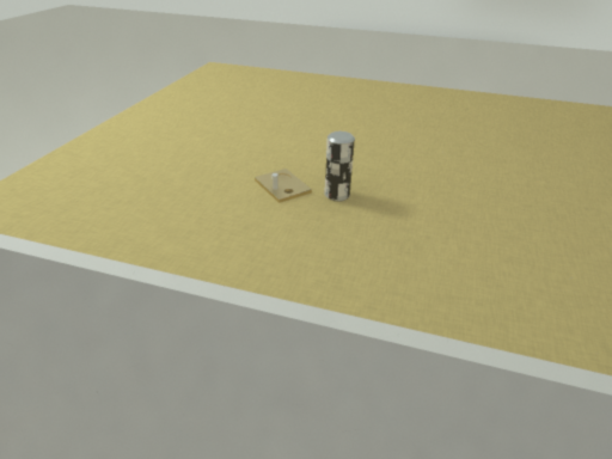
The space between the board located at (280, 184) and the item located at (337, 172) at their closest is 27 millimeters.
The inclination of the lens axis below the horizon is 35°.
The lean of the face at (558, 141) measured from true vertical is 90°.
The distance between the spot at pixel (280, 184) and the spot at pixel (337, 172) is 140 millimeters.
